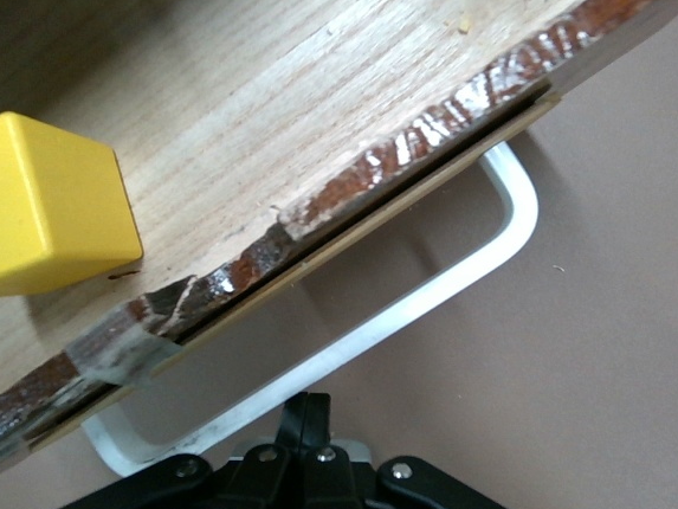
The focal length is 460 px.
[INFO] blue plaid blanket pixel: not in view
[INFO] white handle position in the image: (426, 296)
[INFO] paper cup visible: no
